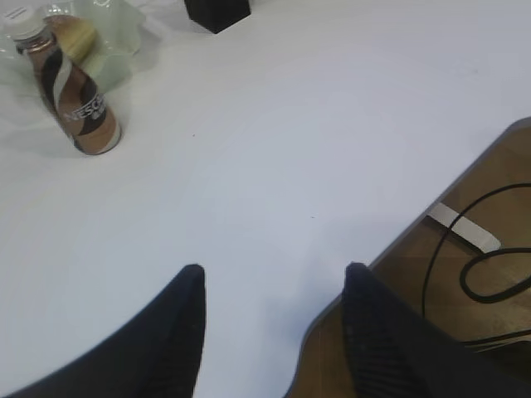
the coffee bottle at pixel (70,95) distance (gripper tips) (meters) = 0.379
